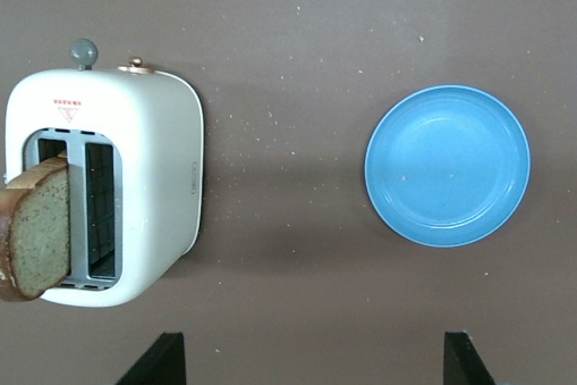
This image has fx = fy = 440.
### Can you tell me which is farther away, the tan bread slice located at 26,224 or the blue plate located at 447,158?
The blue plate.

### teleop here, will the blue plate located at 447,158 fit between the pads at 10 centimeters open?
No.

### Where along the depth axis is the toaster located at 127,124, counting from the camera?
381 millimeters.

